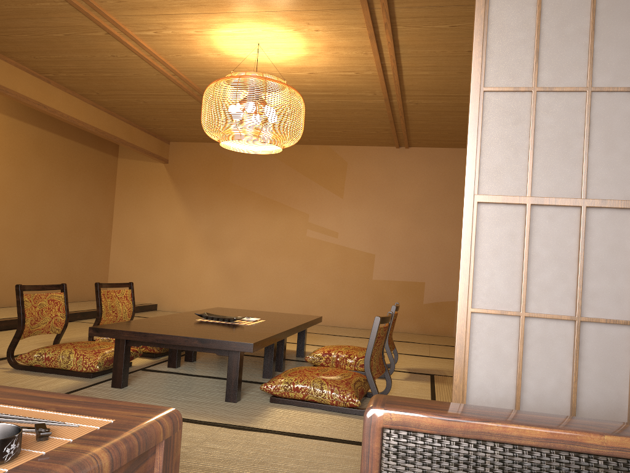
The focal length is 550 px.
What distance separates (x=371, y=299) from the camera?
24.3ft

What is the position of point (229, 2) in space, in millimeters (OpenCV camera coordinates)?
(-566, -1624, 3625)

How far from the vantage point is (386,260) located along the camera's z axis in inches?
291

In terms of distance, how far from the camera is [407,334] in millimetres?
7153

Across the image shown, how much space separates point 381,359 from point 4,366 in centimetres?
247

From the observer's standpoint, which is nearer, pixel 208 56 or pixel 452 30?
pixel 452 30

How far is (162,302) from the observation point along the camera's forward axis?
8.00m

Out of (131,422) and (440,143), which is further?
(440,143)

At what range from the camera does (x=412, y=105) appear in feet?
18.2

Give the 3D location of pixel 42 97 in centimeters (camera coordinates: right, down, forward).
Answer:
(-272, -149, 544)

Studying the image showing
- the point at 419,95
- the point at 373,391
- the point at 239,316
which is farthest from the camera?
the point at 419,95

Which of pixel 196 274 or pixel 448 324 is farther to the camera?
pixel 196 274

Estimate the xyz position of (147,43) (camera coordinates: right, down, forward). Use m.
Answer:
(-1.35, -1.65, 4.41)

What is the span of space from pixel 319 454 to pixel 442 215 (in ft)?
17.6

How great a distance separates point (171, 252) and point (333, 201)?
251 cm

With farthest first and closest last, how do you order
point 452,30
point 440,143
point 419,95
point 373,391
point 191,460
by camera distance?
point 440,143 > point 419,95 > point 452,30 > point 373,391 > point 191,460

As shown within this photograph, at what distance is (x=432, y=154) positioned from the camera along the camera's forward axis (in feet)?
24.0

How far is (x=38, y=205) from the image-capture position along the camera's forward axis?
6650 mm

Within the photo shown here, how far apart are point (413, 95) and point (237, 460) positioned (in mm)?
4036

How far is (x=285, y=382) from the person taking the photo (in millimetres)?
3080

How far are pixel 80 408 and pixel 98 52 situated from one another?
14.5 ft

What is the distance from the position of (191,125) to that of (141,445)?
6545 millimetres

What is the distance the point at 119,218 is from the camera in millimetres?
8212
